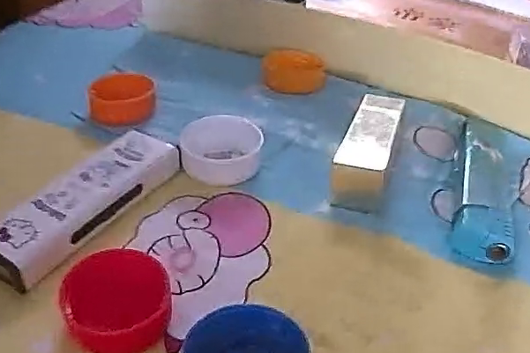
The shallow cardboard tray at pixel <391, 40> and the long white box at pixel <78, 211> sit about 6.7in from each other.
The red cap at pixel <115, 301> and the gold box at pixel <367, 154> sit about 3.8in from each other.
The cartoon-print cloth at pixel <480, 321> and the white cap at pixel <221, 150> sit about 4.6in from each other.
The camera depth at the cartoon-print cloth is 6.0in.
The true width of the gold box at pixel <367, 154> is 0.8in.
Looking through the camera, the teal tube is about 7.1in away.
